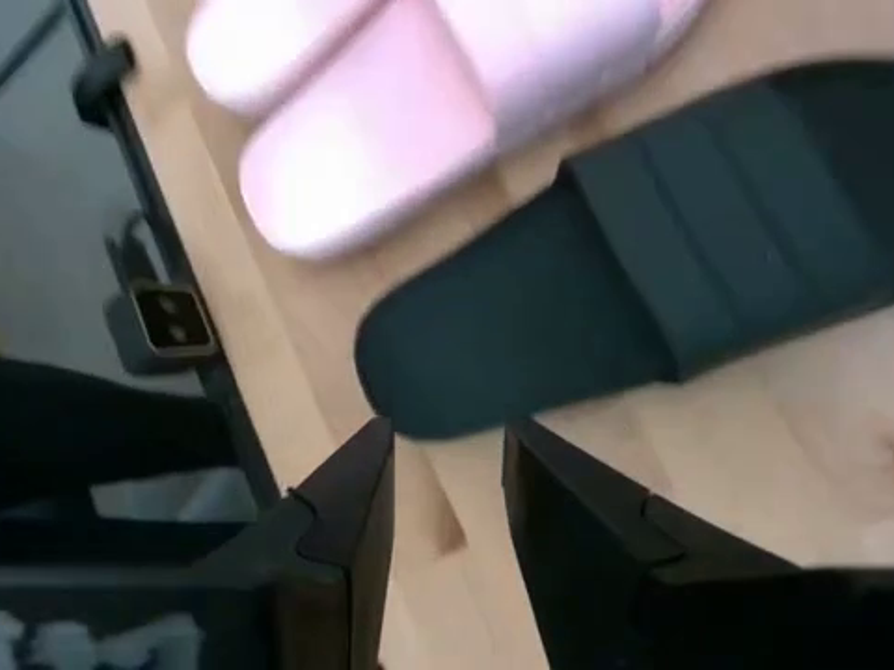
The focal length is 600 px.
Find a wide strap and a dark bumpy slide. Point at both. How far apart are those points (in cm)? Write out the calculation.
Wide strap: pixel (751, 259), depth ≈ 18.2 cm
Dark bumpy slide: pixel (777, 213), depth ≈ 18.1 cm
Gap across the image ≈ 1.6 cm
Depth gap = 18.2 − 18.1 = 0.1 cm
Straight-line distance = √(gap across the image² + depth gap²) = √(1.6² + 0.1²) = 1.6 cm
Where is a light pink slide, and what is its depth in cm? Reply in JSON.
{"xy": [345, 170], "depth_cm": 28.2}
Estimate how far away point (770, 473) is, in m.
0.231
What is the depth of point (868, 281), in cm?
17.8
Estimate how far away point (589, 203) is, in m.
0.201
